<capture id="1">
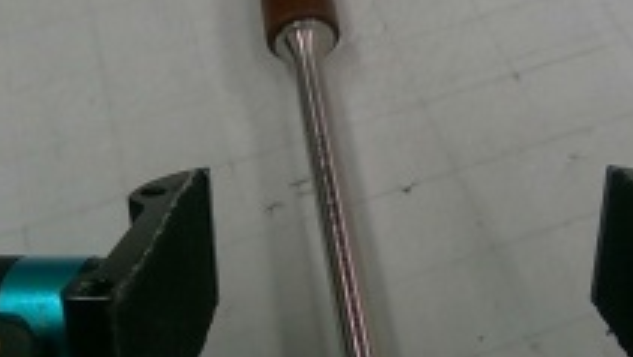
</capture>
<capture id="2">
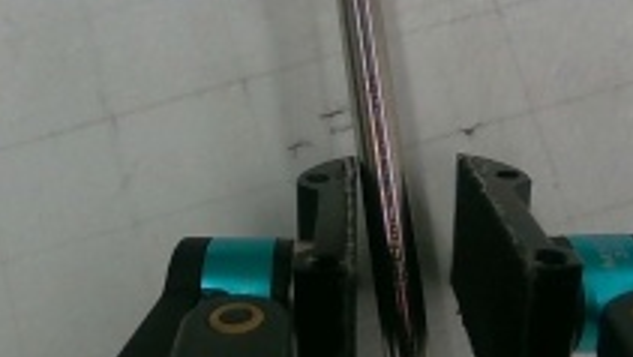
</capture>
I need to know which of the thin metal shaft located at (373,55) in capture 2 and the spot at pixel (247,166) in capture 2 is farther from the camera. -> The spot at pixel (247,166) in capture 2 is the farther one.
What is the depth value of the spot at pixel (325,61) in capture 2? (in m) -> Looks like 0.116 meters.
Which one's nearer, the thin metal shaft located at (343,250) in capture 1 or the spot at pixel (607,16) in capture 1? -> The thin metal shaft located at (343,250) in capture 1 is nearer the lens.
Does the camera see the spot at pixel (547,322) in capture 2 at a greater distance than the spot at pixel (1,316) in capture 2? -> No.
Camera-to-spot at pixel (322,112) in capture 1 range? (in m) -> Approximately 0.144 meters.
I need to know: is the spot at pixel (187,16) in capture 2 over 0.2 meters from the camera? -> No.
